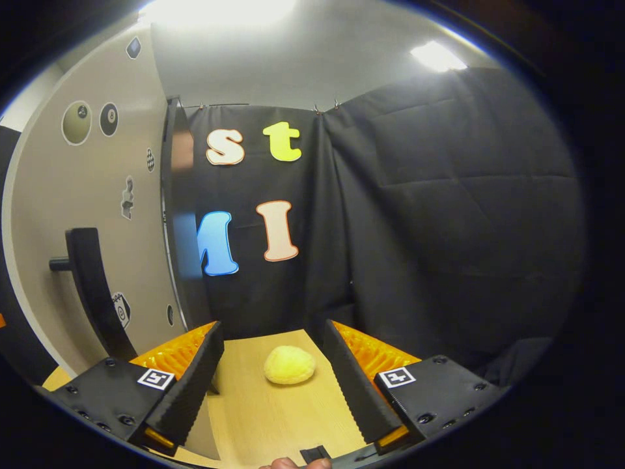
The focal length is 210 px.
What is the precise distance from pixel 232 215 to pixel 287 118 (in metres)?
0.74

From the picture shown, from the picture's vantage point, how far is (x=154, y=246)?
26.0cm

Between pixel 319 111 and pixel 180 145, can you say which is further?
pixel 319 111

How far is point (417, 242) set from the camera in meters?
0.75

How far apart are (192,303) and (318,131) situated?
1162 mm

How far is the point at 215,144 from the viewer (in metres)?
0.85

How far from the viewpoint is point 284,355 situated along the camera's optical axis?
0.56m

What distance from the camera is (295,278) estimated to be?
39.02 inches

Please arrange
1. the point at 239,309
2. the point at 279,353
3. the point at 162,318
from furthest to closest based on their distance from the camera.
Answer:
the point at 239,309 → the point at 279,353 → the point at 162,318

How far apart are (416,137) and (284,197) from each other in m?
0.70

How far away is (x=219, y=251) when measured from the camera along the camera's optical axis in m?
0.83

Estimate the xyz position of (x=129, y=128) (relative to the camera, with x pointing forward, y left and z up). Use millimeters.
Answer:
(158, 228, 167)

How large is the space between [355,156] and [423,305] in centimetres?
81.7

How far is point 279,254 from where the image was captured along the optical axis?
964mm

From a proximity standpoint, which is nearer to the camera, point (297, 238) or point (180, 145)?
point (180, 145)

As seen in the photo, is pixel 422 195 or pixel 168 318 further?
pixel 422 195

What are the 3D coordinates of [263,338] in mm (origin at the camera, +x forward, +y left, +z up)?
(823, 204, -539)

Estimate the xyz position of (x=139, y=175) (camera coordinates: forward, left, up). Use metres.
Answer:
(0.210, 0.240, 0.101)

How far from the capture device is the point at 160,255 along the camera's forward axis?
28.1cm

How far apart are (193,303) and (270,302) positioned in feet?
1.82

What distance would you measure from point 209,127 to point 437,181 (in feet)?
3.51

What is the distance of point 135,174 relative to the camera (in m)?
0.20

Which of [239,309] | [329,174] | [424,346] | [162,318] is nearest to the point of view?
[162,318]
